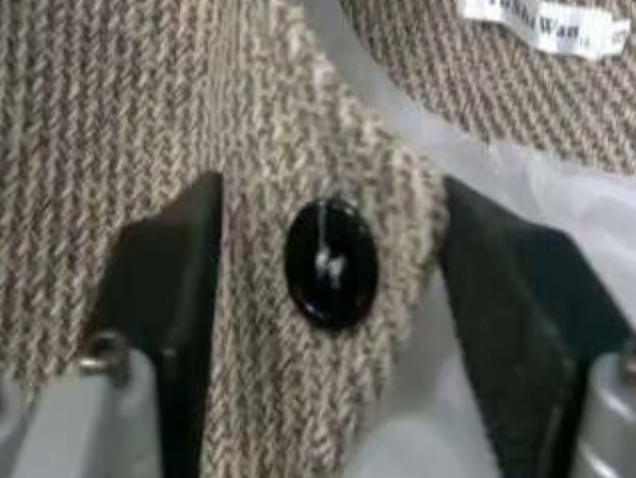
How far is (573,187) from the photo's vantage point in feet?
0.660

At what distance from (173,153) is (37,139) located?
0.114ft

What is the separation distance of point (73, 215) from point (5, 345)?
29mm

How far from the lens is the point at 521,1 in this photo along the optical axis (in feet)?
0.716

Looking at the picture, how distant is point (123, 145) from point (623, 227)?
144 mm

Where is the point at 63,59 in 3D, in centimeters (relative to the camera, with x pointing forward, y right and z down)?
(15.7, -6.3, -3.3)

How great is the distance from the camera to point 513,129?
215 millimetres

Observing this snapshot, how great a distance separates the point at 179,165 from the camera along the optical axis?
0.172 meters

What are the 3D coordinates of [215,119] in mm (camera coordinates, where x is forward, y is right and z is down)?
(166, -27, -23)

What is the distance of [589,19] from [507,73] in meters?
0.029

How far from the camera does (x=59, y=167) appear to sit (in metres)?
0.157

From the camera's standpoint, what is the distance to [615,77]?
21.3 cm

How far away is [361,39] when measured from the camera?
214 millimetres

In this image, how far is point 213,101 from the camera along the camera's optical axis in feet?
0.552

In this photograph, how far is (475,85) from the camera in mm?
217

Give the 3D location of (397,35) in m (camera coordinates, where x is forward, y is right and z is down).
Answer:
(0.218, 0.026, -0.051)
